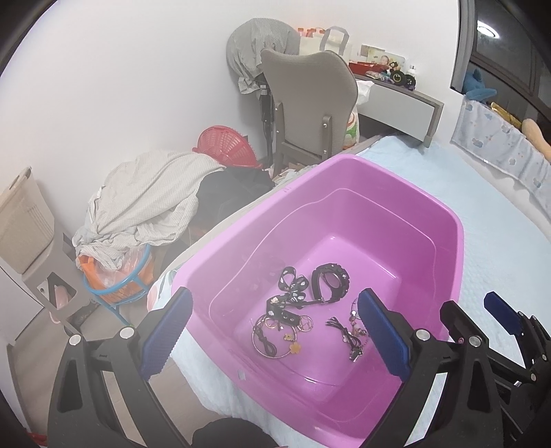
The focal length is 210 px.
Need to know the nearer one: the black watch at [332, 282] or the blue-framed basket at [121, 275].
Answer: The black watch
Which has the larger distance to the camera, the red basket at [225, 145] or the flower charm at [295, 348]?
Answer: The red basket
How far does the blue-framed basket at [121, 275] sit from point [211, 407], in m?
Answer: 0.578 m
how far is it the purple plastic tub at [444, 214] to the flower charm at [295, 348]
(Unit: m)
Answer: 0.324 m
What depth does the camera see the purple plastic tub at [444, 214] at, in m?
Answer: 0.259 m
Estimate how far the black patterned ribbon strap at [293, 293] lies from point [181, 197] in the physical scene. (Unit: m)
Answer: 0.607 m
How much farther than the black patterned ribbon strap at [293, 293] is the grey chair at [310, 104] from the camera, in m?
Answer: 0.380 m
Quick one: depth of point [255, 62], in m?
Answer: 0.803 m
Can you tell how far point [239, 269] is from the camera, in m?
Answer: 0.252 m
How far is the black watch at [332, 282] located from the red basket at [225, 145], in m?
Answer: 0.818 m
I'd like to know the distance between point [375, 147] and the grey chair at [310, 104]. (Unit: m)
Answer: 0.313 m
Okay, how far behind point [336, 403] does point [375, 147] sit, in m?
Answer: 0.537 m
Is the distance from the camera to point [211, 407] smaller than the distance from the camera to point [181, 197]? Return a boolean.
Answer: True
